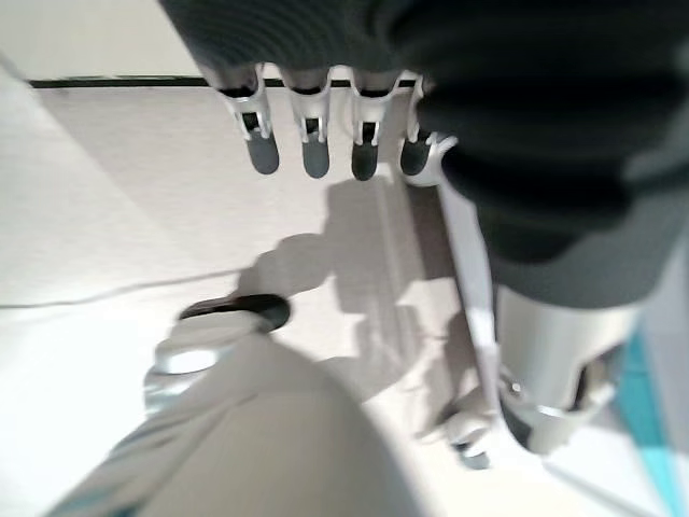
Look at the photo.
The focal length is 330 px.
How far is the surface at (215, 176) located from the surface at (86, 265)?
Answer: 273 millimetres.
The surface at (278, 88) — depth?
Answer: 711 millimetres.
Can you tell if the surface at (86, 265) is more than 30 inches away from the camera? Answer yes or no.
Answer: No.
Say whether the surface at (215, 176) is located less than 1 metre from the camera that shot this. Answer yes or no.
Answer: Yes.
